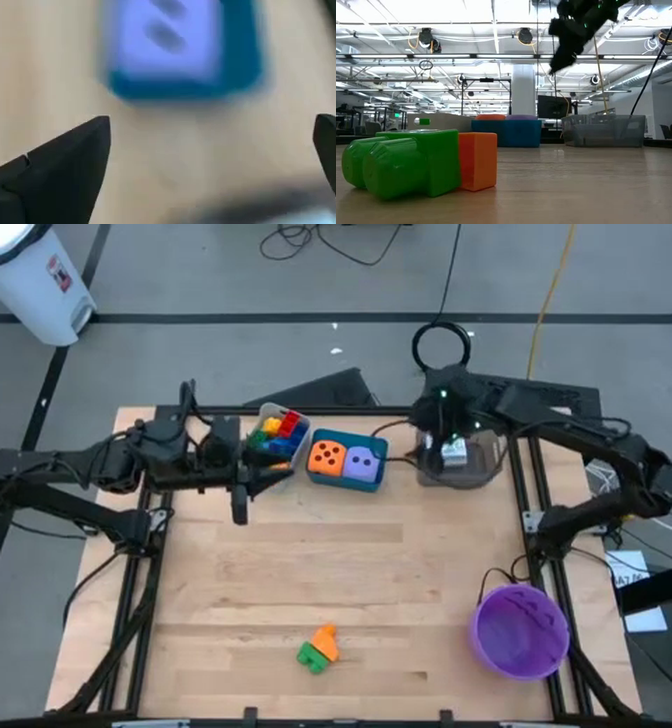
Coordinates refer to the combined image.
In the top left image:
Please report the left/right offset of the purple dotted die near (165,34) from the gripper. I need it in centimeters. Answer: 2.2 cm to the left
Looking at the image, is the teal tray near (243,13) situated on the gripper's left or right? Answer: Right
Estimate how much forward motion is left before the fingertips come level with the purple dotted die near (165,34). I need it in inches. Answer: Approx. 5.1 in
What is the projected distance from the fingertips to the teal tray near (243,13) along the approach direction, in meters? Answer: Approx. 0.162 m
